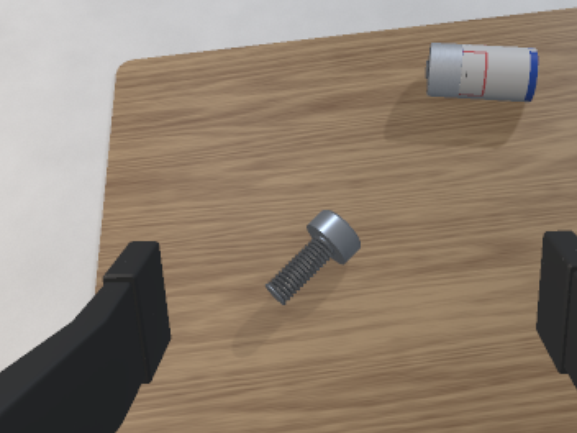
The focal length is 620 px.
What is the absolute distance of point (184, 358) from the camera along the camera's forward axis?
0.855 ft

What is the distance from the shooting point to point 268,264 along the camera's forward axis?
0.273 metres

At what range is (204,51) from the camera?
1.085 ft

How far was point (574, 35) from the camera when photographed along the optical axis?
0.306m

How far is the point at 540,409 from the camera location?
234mm

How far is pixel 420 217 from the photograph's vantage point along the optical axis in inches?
10.76

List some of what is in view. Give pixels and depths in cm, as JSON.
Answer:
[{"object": "bolt", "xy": [323, 246], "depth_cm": 25.6}, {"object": "battery", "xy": [481, 72], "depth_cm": 27.5}]

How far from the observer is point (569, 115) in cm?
28.6

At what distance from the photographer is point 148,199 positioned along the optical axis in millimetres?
295
